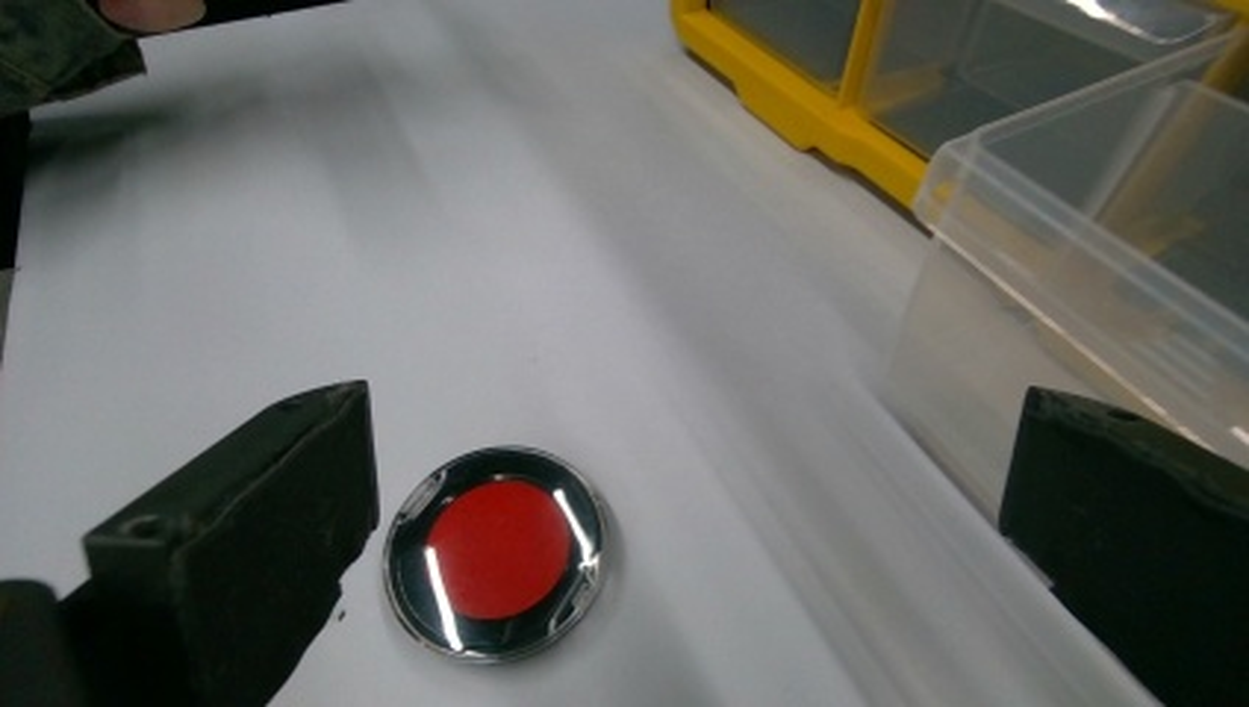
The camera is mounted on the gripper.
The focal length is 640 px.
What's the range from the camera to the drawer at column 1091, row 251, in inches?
Approx. 4.5 inches.
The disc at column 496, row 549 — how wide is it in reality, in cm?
Approx. 5.9 centimeters.
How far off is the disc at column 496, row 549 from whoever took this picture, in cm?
Approx. 17.9 centimeters.
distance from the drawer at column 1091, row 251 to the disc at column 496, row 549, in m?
Approx. 0.155 meters.
